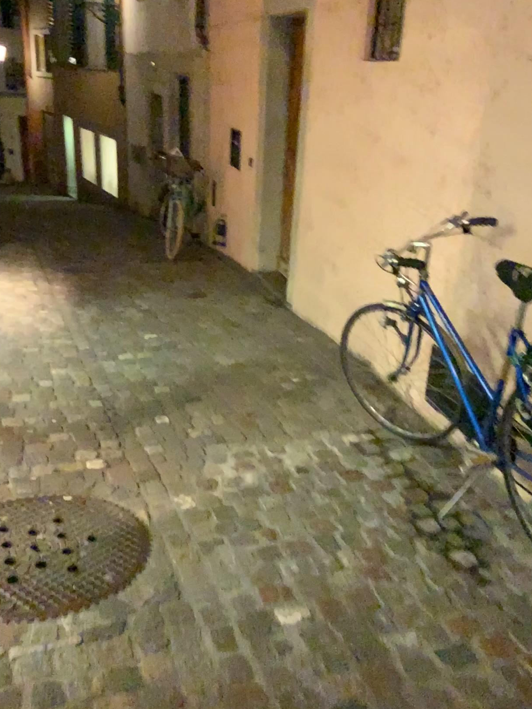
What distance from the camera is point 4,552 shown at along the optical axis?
2.21m

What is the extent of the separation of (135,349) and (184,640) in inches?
103

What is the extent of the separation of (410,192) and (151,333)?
1926mm

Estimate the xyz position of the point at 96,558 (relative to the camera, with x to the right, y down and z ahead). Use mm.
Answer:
(-540, 649, 2198)

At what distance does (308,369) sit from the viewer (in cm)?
402

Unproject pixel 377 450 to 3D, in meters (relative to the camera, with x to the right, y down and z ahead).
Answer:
(0.49, 0.42, 3.04)

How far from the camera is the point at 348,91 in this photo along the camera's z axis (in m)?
4.30

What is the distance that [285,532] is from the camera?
7.78 ft

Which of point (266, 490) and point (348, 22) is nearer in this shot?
point (266, 490)

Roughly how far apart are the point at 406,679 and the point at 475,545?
72cm

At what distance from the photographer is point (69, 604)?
1.97 meters

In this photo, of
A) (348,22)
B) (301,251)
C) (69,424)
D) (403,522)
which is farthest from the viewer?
(301,251)

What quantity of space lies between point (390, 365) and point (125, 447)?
134cm

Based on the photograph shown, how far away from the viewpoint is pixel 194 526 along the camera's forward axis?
2.41m

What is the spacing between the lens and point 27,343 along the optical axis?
426cm

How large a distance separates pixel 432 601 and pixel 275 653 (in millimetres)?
532

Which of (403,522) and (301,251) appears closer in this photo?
(403,522)

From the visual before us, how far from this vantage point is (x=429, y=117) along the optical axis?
10.8 ft

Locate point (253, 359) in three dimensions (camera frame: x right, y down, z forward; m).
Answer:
(-0.08, 0.03, 4.15)

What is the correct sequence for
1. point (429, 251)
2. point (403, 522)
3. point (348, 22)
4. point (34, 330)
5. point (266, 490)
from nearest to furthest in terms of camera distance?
point (403, 522)
point (266, 490)
point (429, 251)
point (348, 22)
point (34, 330)

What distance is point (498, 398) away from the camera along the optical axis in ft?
8.45

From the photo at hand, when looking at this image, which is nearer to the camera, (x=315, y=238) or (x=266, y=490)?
(x=266, y=490)

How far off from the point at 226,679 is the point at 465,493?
1.33 meters
